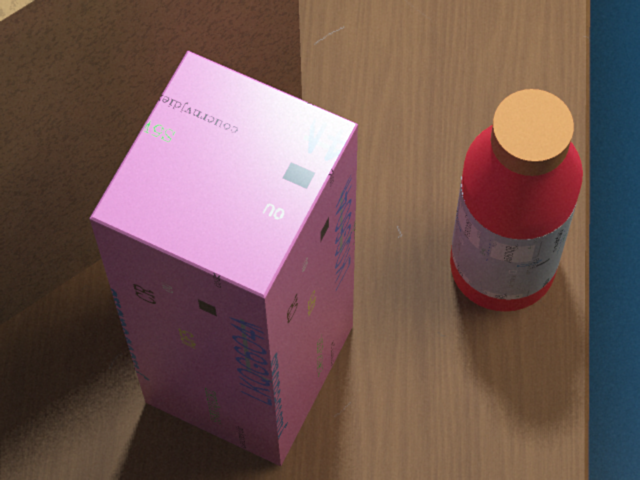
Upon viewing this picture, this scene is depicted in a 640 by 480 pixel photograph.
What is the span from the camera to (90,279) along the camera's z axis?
81.6 centimetres

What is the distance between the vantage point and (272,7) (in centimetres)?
73.2

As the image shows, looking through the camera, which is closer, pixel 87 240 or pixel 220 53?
pixel 220 53

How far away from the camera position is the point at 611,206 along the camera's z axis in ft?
5.272

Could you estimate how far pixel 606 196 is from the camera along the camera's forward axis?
63.41 inches

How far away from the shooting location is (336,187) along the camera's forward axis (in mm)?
637

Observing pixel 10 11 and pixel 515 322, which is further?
pixel 515 322

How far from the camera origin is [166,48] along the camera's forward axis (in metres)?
0.703

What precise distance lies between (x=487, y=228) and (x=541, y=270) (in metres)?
0.048

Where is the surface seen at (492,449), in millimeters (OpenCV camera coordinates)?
(73, 89, 784)

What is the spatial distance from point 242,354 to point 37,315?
0.564 feet

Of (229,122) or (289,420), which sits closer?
(229,122)

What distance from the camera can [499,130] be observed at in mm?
693

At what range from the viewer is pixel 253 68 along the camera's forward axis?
2.508 feet

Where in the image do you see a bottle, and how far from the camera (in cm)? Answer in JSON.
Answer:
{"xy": [516, 203], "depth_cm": 71.4}

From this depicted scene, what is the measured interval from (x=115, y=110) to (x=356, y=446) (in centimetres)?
18.0

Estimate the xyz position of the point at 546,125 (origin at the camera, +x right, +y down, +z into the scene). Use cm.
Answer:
(8.5, -4.3, 69.3)

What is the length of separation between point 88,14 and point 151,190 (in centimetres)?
7.4
